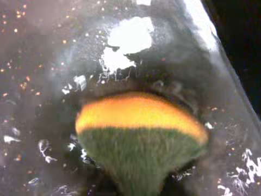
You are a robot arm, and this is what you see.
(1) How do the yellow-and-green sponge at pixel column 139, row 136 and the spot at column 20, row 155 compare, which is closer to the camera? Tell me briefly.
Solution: the yellow-and-green sponge at pixel column 139, row 136
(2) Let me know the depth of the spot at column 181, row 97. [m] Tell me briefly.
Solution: Estimated at 0.087 m.
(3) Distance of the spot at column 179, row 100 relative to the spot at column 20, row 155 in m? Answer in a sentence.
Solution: It comes to 0.090 m.
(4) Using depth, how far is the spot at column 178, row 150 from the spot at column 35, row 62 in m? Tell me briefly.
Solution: Approximately 0.083 m.
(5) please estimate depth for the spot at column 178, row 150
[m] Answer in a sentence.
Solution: It's roughly 0.074 m from the lens.
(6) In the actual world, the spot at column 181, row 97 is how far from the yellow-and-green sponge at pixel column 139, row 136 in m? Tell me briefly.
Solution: Roughly 0.031 m.
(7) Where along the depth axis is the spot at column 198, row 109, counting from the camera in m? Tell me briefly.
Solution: Looks like 0.087 m.
